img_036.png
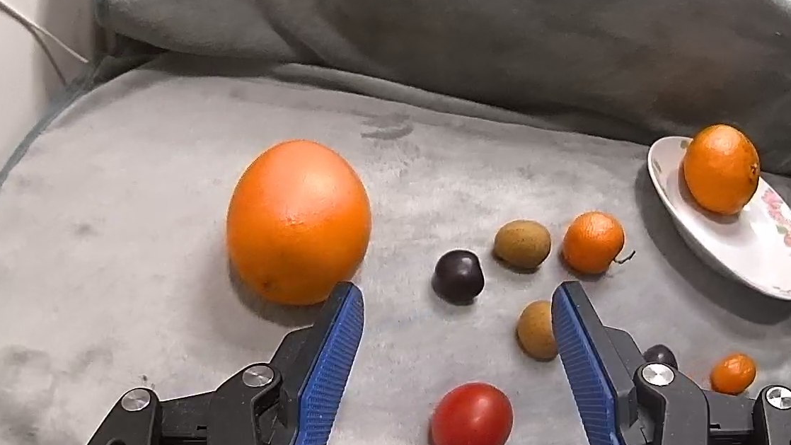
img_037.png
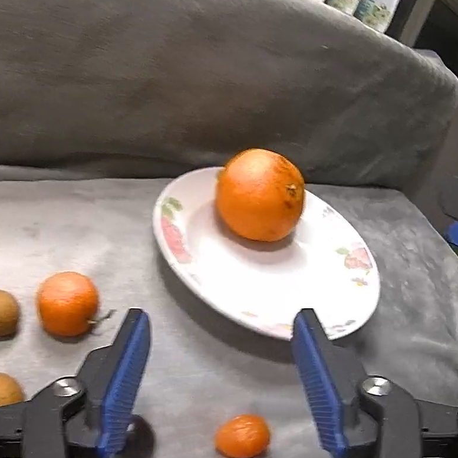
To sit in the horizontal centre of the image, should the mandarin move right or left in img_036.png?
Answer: left
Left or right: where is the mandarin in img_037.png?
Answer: left
